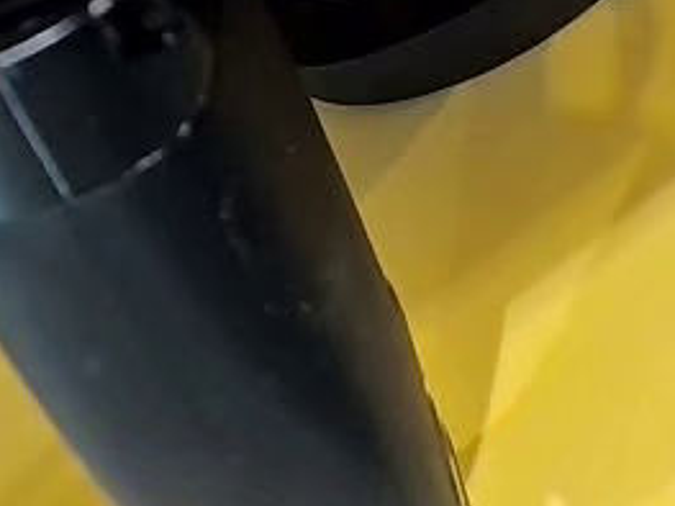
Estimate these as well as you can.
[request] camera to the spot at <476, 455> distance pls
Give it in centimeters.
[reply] 12.8 cm
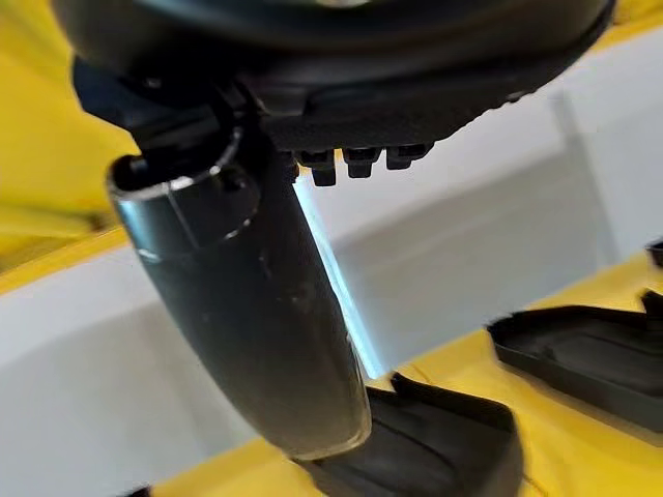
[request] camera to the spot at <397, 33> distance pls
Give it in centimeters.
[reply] 4.8 cm
